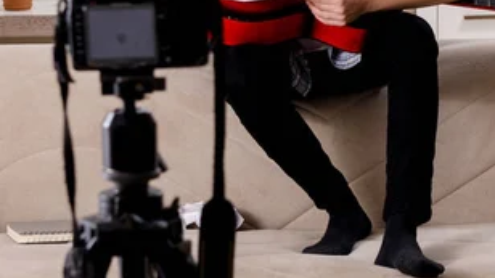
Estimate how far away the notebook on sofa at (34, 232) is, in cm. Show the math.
Opposite edges: (6, 233), (71, 231)
Physical size ~ 12.6 cm
Size in the image = sqrt((71 - 6)**2 + (233 - 231)**2) = 65 px
Focal length ~ 1210 px
Depth = focal length * physical size / size in the image = 1210 * 12.6 / 65 = 234.6 cm
